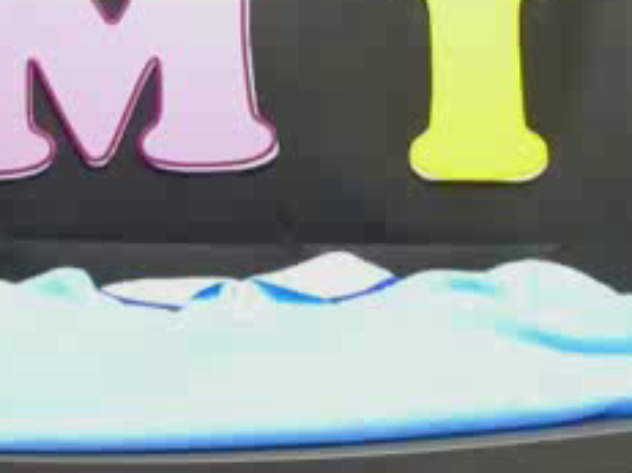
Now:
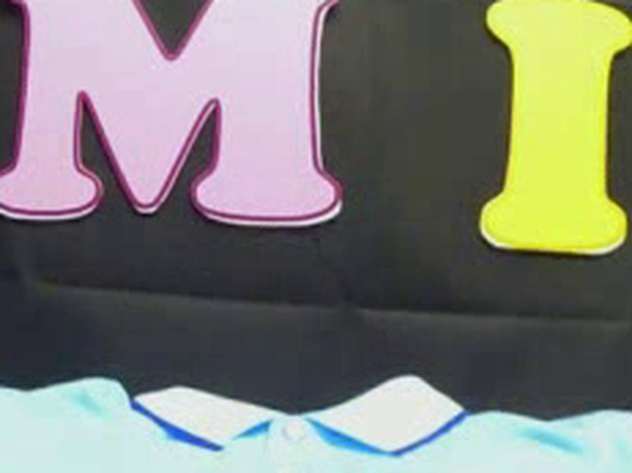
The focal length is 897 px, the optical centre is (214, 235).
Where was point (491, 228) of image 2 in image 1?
[420, 162]
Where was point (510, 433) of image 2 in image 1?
[437, 284]
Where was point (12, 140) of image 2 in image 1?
out of view
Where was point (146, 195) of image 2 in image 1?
[97, 150]
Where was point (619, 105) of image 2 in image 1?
[532, 43]
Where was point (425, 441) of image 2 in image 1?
[362, 292]
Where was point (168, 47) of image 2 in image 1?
[109, 14]
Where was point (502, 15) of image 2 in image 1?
out of view
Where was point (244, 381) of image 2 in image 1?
hidden
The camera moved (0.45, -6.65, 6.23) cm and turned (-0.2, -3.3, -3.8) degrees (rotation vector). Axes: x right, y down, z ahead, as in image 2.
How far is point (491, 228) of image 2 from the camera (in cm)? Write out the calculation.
Same point in image 1: (420, 162)
Lens distortion: too large to triangulate
Depth: about 86.6 cm
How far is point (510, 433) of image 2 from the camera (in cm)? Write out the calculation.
Same point in image 1: (437, 284)
Lens distortion: too large to triangulate
Depth: about 38.0 cm
